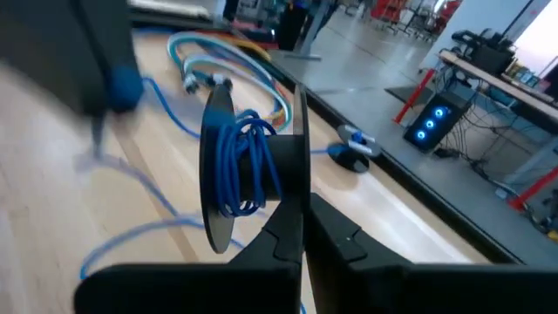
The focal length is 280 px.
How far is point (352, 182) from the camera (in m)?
0.371
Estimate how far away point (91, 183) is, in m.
0.235
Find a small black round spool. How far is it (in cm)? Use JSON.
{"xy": [350, 153], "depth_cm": 39.0}
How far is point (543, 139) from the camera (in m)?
2.570
